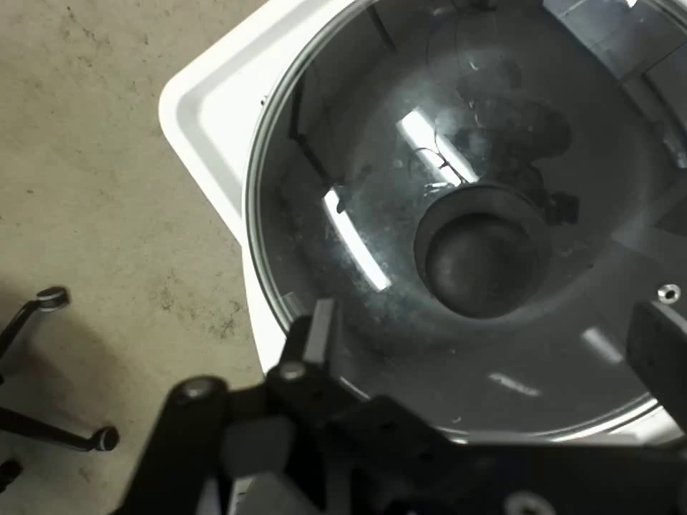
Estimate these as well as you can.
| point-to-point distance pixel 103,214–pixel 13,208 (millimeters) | 265 |
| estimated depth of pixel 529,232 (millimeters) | 201 |
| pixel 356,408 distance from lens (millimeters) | 97 |
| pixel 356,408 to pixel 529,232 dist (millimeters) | 132 |
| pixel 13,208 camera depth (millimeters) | 1480 |
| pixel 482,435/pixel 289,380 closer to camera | pixel 289,380 |
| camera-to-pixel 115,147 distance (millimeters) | 1345 |
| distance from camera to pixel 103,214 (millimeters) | 1420 |
